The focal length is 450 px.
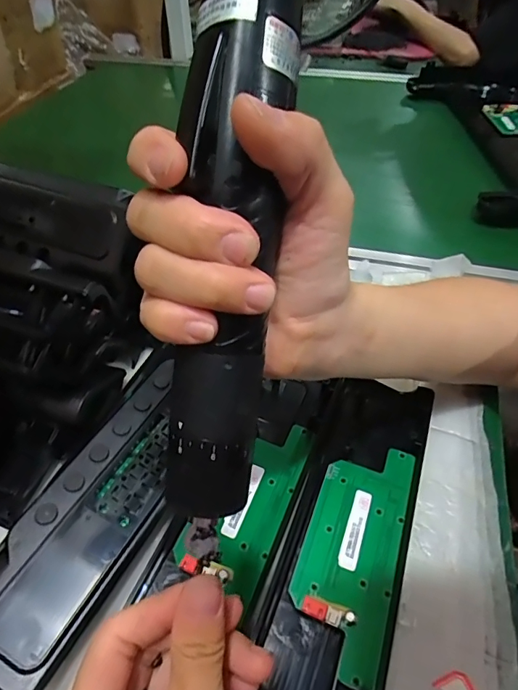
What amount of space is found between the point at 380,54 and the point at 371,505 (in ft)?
3.415

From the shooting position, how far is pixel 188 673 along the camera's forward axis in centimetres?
16.8

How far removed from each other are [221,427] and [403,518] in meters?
0.177

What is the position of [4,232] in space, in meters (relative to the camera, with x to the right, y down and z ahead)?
(-0.219, -0.097, 0.380)

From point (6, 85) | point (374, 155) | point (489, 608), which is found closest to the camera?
point (489, 608)

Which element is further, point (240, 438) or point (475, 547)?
point (475, 547)

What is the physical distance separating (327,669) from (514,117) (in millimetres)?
809

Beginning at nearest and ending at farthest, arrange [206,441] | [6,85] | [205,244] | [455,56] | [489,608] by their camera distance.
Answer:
1. [205,244]
2. [206,441]
3. [489,608]
4. [455,56]
5. [6,85]

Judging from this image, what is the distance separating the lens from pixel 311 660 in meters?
0.244

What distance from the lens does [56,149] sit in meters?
1.311

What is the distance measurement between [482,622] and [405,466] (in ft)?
0.304

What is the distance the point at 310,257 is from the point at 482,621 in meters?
0.237

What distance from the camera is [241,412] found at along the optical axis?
6.54 inches

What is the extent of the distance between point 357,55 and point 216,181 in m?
1.022

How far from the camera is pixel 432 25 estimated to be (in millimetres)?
968

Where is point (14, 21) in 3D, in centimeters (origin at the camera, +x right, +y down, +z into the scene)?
(-64.4, -85.1, 113.7)

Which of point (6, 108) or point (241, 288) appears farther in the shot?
point (6, 108)

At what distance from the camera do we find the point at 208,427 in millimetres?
164

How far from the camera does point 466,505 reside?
0.994 feet

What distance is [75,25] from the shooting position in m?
1.703

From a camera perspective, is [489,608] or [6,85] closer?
[489,608]

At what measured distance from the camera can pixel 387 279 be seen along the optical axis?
18.05 inches

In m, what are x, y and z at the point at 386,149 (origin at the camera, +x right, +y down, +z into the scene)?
(0.196, -0.302, 0.676)
